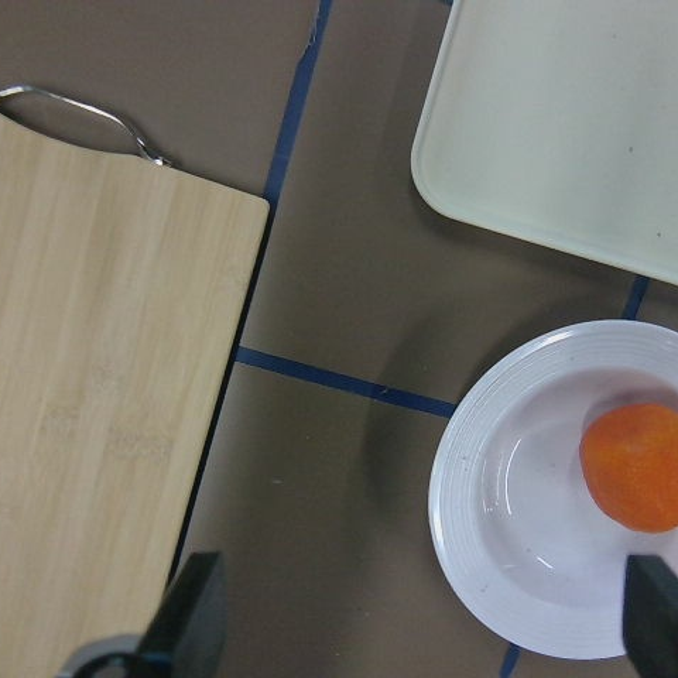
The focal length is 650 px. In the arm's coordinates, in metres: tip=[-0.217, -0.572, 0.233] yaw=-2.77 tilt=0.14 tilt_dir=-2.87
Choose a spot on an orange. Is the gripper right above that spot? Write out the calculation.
Orange: pixel (643, 455)
Spot straight below the gripper: (334, 382)
Offset right in the image: about 0.176 m
Offset up in the image: about -0.042 m
Image right, in the arm's axes = (cos(yaw), sin(yaw)) = (cos(-2.77), sin(-2.77)) = (-0.932, -0.363)
Image up, in the arm's axes = (-sin(yaw), cos(yaw)) = (0.363, -0.932)
Move = offset right * image right + offset up * image up = 0.176 * (-0.932, -0.363) + (-0.042) * (0.363, -0.932) = (-0.179, -0.025) m
Target = tip + move = (-0.217, -0.572) + (-0.179, -0.025) = (-0.396, -0.597) m
Distance to move = sqrt((-0.179)^2 + (-0.025)^2) = 0.181 m
Lined up (within 0.02 m)? 0.181 >= 0.02, so no
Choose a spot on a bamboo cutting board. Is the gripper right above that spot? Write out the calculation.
Bamboo cutting board: pixel (82, 276)
Spot straight below the gripper: (334, 382)
Offset right in the image: about -0.144 m
Offset up in the image: about 0.071 m
Image right, in the arm's axes = (cos(yaw), sin(yaw)) = (cos(-2.77), sin(-2.77)) = (-0.932, -0.363)
Image up, in the arm's axes = (-sin(yaw), cos(yaw)) = (0.363, -0.932)
Move = offset right * image right + offset up * image up = -0.144 * (-0.932, -0.363) + 0.071 * (0.363, -0.932) = (0.160, -0.014) m
Target = tip + move = (-0.217, -0.572) + (0.160, -0.014) = (-0.057, -0.586) m
Distance to move = sqrt(0.160^2 + (-0.014)^2) = 0.161 m
Lined up (within 0.02 m)? 0.161 >= 0.02, so no
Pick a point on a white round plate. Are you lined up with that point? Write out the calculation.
White round plate: pixel (530, 554)
Spot straight below the gripper: (334, 382)
Offset right in the image: about 0.128 m
Offset up in the image: about -0.122 m
Image right, in the arm's axes = (cos(yaw), sin(yaw)) = (cos(-2.77), sin(-2.77)) = (-0.932, -0.363)
Image up, in the arm's axes = (-sin(yaw), cos(yaw)) = (0.363, -0.932)
Move = offset right * image right + offset up * image up = 0.128 * (-0.932, -0.363) + (-0.122) * (0.363, -0.932) = (-0.164, 0.067) m
Target = tip + move = (-0.217, -0.572) + (-0.164, 0.067) = (-0.381, -0.505) m
Distance to move = sqrt((-0.164)^2 + 0.067^2) = 0.177 m
Lined up (within 0.02 m)? 0.177 >= 0.02, so no
